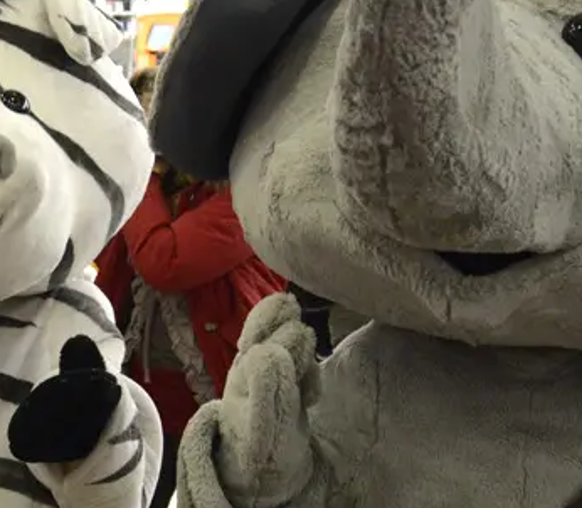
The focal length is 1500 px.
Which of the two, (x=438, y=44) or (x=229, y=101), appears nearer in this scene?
(x=438, y=44)

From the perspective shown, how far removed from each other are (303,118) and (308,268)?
0.46 feet

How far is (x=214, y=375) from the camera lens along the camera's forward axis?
9.51ft

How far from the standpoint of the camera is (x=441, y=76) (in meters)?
1.03

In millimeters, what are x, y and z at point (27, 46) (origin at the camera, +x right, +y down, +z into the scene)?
(-367, -290, 2069)

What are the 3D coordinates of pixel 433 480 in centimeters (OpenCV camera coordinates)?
(13, 21, 143)

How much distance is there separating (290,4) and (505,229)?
13.5 inches

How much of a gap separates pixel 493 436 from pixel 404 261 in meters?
0.24

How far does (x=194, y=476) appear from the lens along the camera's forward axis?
141 cm

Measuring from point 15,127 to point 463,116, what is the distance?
101 cm

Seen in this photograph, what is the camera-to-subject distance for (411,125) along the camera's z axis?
1045mm

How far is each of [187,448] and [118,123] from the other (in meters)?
0.78

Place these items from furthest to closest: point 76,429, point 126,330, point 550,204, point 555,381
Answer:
point 126,330 → point 76,429 → point 555,381 → point 550,204

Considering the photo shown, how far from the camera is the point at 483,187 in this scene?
1.12 meters

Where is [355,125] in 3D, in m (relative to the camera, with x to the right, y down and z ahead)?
(0.05, -0.09, 1.07)

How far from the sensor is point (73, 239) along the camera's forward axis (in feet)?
6.70

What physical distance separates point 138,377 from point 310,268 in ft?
5.40

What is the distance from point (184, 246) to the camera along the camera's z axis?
2.78 metres

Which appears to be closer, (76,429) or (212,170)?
(212,170)

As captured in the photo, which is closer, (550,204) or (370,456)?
(550,204)

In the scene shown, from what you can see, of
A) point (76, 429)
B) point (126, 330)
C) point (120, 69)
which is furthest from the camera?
point (126, 330)

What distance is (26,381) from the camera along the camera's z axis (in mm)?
2013

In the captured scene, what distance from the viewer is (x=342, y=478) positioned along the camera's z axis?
148 cm
